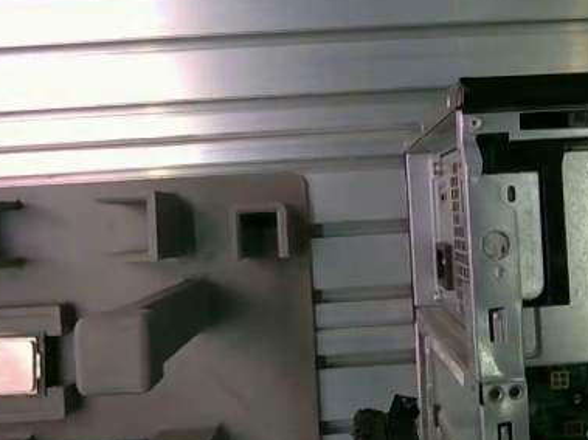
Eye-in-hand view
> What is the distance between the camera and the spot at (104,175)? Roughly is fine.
Approx. 0.39m
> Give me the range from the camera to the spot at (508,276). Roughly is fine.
Approx. 0.20m
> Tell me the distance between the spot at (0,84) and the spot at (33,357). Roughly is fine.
Approx. 0.17m
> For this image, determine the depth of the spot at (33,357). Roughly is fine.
Approx. 0.37m
